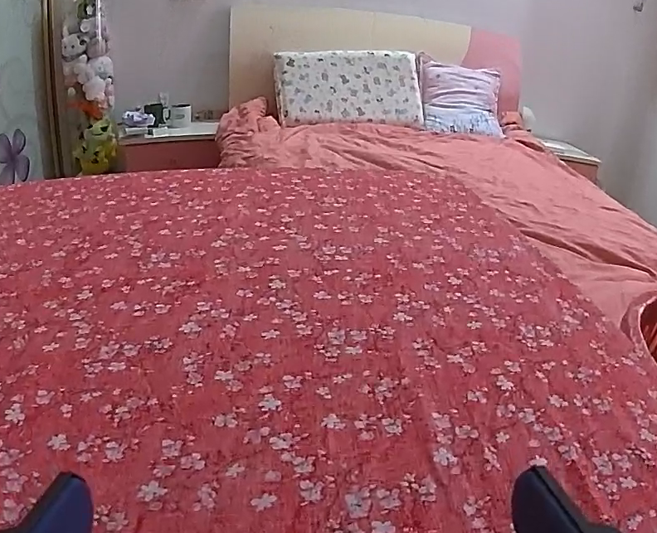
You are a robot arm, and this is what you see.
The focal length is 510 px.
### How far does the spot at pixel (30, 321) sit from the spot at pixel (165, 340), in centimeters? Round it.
11

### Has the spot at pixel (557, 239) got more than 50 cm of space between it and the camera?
yes

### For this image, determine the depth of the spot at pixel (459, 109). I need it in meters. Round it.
2.32

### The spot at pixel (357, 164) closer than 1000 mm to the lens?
no

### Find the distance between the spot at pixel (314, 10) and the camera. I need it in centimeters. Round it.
220

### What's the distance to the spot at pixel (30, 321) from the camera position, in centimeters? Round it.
32

